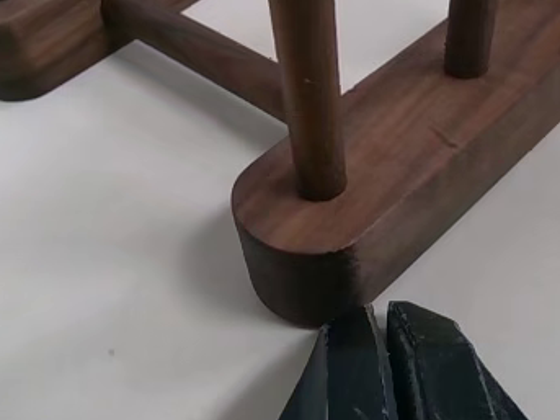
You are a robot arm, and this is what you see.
Find the distance between the spot at x=232, y=126 and the camera. [cm] Answer in JSON.
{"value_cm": 14.4}

Where along the depth axis is the spot at x=263, y=379, counting from the camera? [cm] Answer in JSON.
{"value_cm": 10.0}

What depth does the camera see the spot at x=477, y=326 at? [cm] Answer in JSON.
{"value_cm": 10.3}

How far does the spot at x=544, y=206 lie from the point of view of this shot? [cm] Answer in JSON.
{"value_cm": 11.8}

